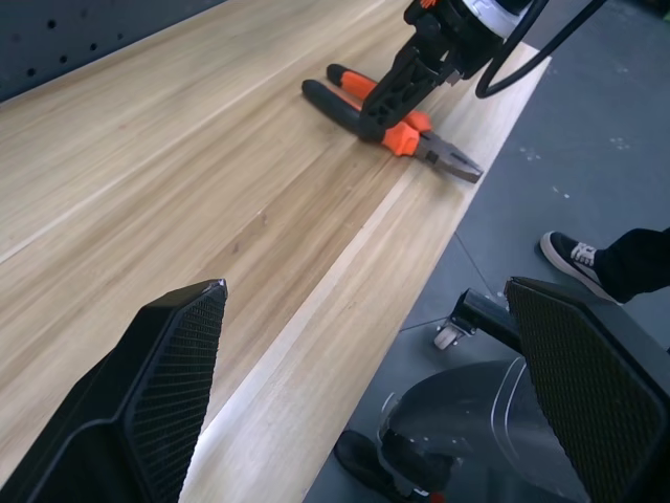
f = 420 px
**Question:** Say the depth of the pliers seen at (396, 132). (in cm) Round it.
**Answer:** About 31 cm.

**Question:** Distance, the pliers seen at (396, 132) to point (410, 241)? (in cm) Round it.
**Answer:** About 9 cm.

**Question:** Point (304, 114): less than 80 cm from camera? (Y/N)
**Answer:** Y.

